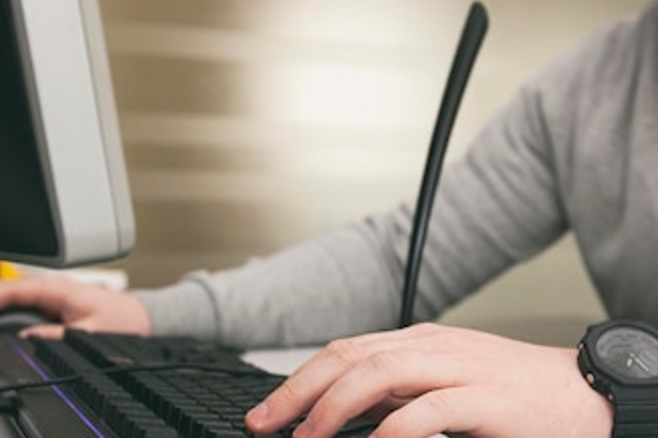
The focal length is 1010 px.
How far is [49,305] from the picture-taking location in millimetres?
968

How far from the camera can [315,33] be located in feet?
5.05

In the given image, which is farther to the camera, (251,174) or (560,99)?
(251,174)

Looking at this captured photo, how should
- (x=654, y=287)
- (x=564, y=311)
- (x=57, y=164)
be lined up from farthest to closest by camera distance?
(x=564, y=311) → (x=654, y=287) → (x=57, y=164)

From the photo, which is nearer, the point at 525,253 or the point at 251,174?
the point at 525,253

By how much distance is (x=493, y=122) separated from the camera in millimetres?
1253

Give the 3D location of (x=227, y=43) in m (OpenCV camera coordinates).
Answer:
(-0.15, -0.25, 1.50)

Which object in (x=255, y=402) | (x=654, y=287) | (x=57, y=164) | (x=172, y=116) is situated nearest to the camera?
(x=57, y=164)

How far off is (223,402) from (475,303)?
122cm

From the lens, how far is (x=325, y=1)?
1540 mm

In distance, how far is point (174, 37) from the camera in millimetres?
1476

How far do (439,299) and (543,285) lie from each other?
1.97 ft

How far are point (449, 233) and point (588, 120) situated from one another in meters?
0.21

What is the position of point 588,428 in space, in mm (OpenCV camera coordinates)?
(129, 105, 489)

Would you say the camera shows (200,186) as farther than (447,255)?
Yes

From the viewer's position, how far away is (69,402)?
554mm

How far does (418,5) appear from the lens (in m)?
1.60

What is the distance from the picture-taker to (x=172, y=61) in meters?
1.48

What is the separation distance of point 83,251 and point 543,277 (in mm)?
1399

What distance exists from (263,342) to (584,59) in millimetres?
527

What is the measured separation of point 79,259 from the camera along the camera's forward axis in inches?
18.0

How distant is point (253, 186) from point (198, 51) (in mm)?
210

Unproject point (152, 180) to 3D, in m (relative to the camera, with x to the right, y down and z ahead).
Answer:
(-0.25, -0.05, 1.48)
